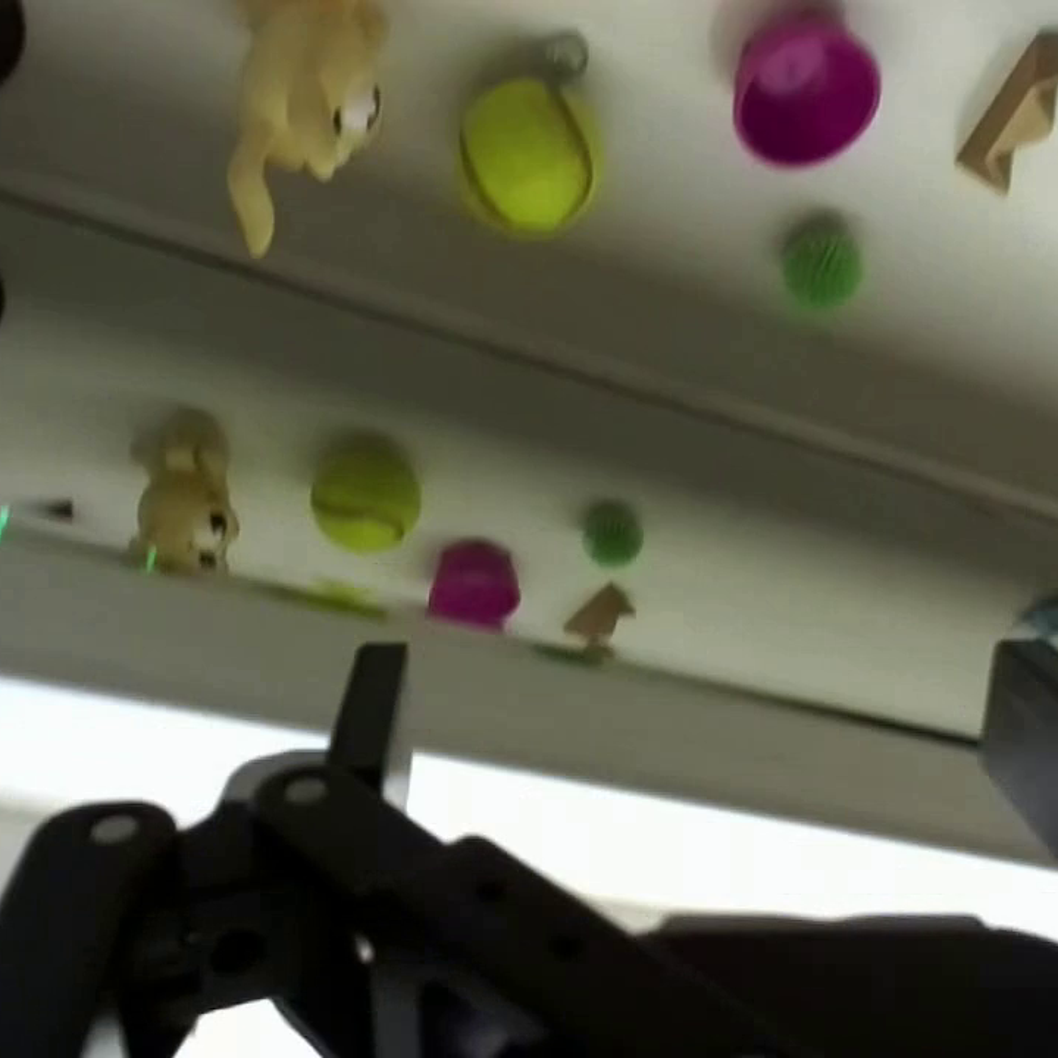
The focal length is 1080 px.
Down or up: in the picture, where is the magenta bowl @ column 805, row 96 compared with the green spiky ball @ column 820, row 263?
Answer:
up
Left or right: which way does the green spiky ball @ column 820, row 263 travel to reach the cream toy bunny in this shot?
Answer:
left
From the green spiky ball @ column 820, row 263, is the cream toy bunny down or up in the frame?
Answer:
up
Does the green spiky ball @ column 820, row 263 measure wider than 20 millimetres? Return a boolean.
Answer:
true
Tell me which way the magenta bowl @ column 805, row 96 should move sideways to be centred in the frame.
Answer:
left
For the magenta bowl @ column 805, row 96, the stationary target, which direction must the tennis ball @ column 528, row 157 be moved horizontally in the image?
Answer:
right
